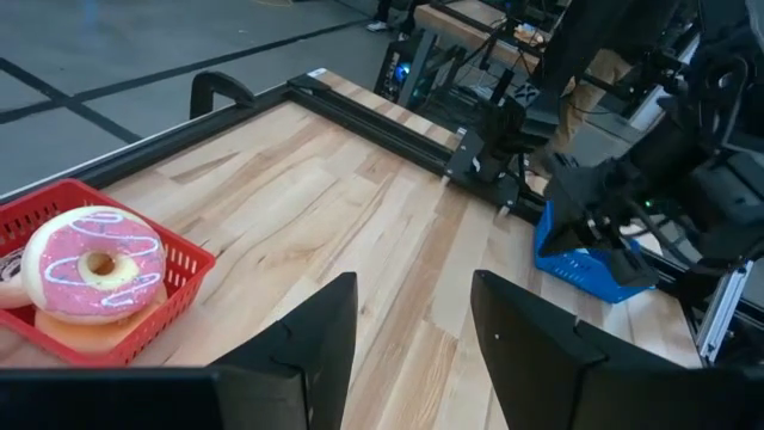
(1) Would a small pan to the right move the doughnut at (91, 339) closer to the edge of the picture?
(A) no (B) yes
Solution: (B)
(2) Printing this photo line by line beginning at the top, would the doughnut start printing earlier than the pink-iced donut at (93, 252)?
(A) yes (B) no
Solution: (B)
(3) Which of the doughnut or the pink-iced donut leaves more empty space between itself and the top of the image?
(A) the doughnut (B) the pink-iced donut
Solution: (A)
(4) Panning which way, left or right, would bring the doughnut through the centre of the view before it exits?
(A) right (B) left
Solution: (B)
